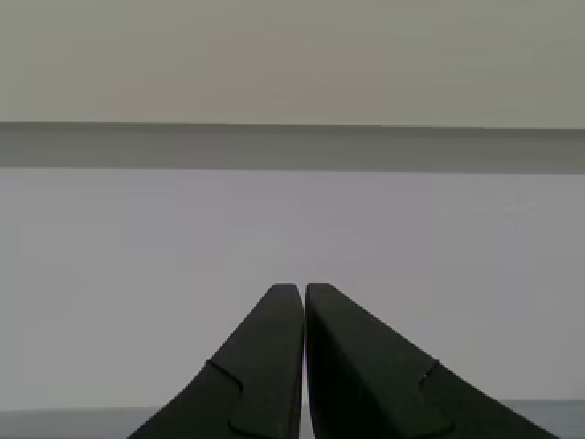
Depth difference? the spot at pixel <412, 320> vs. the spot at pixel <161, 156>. 7.8 cm
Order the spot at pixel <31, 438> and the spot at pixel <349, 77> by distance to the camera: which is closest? the spot at pixel <349, 77>
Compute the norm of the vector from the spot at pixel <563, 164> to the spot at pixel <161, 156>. 33.3 cm
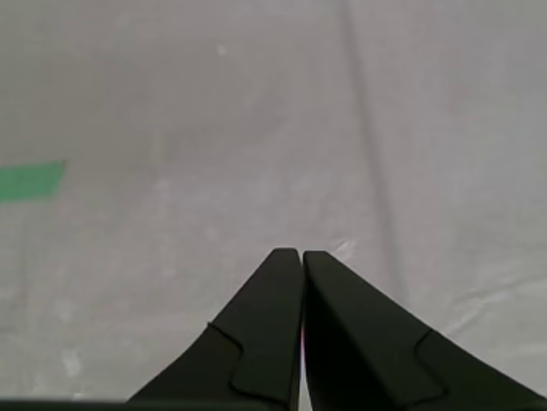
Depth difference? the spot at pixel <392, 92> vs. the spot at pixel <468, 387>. 26.6 cm
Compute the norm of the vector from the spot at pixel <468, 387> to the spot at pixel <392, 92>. 28.0 cm
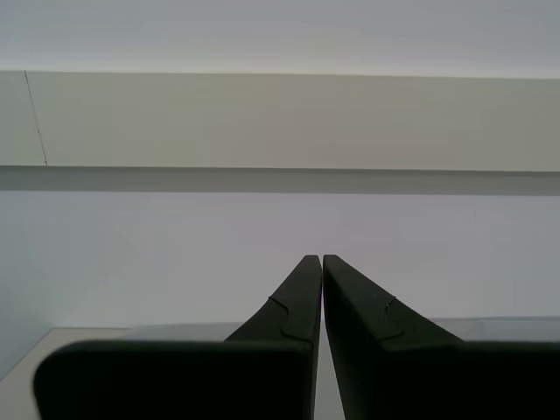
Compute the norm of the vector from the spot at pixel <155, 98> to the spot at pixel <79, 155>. 12.9 cm
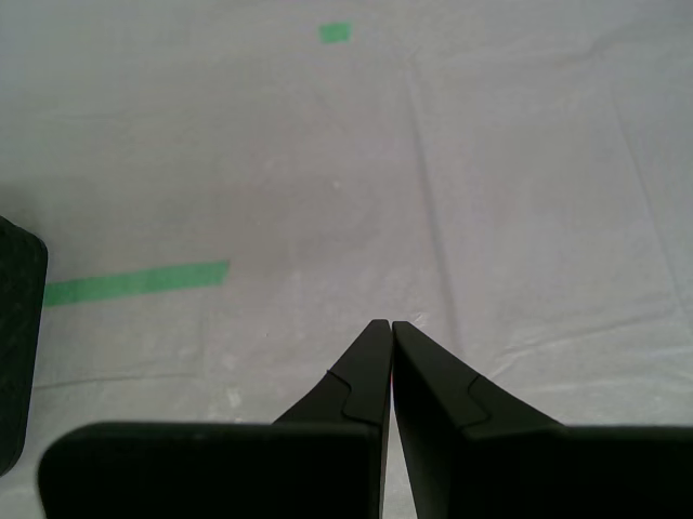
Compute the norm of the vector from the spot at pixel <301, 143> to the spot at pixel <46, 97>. 23.1 cm
